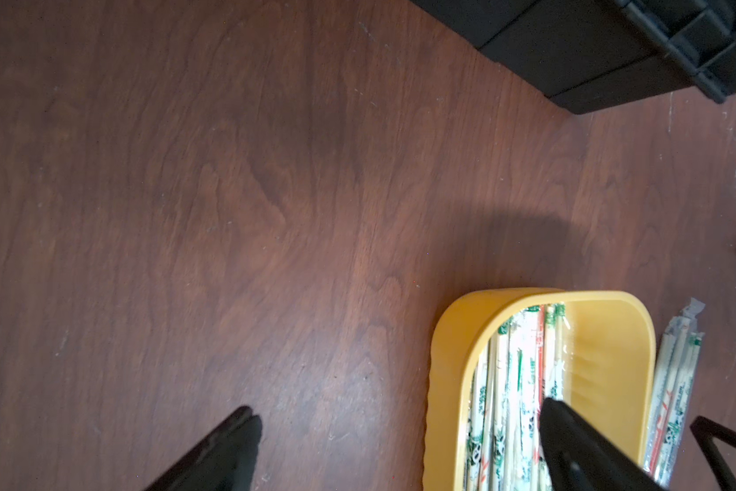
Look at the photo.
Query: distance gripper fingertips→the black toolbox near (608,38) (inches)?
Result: About 7.9 inches.
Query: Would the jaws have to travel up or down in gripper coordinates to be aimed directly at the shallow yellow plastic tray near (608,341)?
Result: Down.
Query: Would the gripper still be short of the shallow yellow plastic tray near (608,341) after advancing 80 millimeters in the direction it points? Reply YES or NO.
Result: YES.
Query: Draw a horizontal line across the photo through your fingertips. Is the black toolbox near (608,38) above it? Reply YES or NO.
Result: YES.
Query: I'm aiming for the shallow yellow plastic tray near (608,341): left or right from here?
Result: Right.
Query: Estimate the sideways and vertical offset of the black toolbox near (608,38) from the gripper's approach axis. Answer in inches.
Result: 4.4 inches to the right, 4.2 inches up.
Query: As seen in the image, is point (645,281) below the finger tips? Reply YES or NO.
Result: NO.
